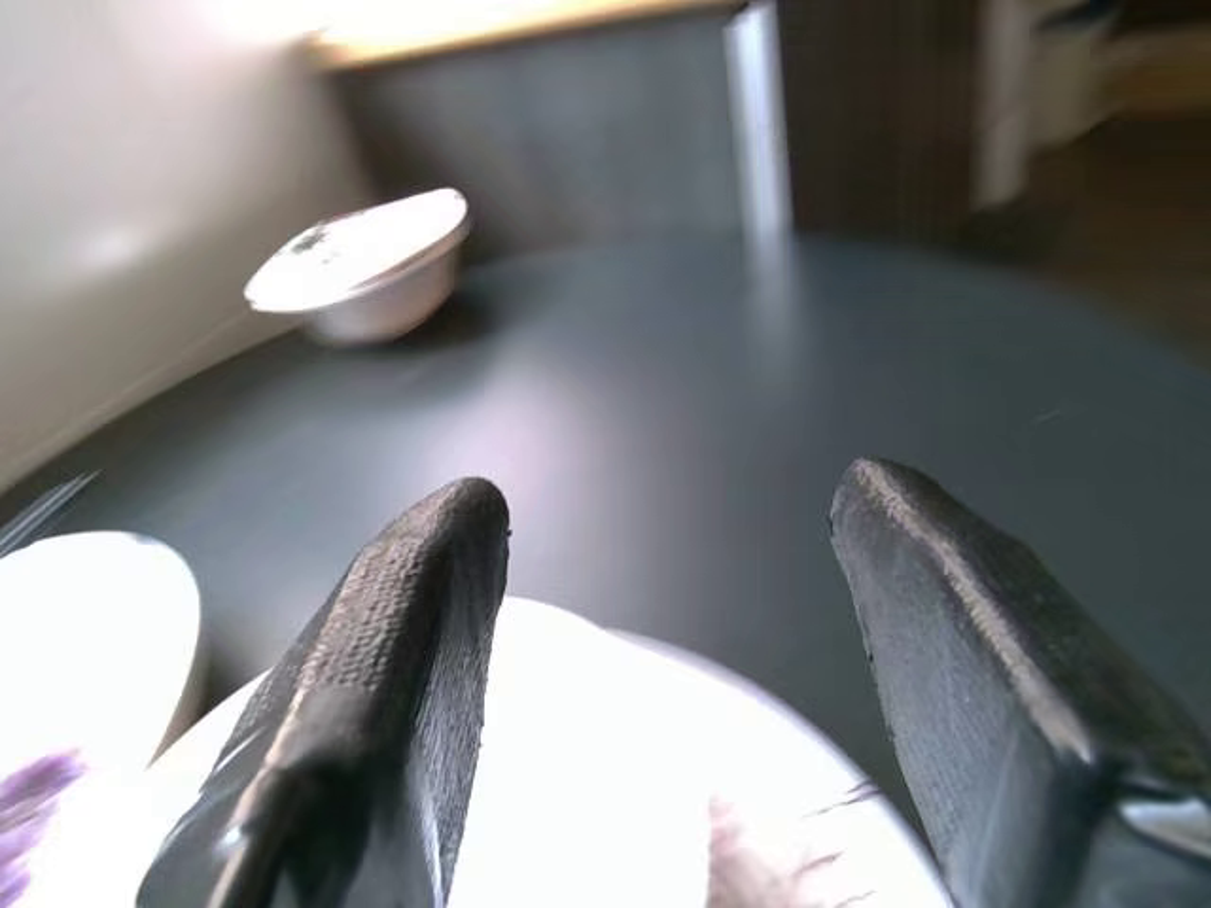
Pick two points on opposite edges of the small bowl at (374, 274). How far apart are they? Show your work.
Real span ~ 12.9 cm
Opposite edges: (254, 308), (457, 252)
Apparent span = sqrt((457 - 254)**2 + (308 - 252)**2) = 211 px
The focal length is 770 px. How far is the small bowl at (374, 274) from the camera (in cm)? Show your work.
Distance from the camera = focal length * real span / apparent span = 770 * 12.9 / 211 = 47.1 cm
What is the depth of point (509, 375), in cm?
42.5
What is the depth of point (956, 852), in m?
0.071
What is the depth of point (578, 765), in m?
0.180
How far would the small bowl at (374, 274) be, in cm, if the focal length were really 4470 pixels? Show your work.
Distance from the camera = focal length * real span / apparent span = 4470 * 12.9 / 211 = 273.3 cm
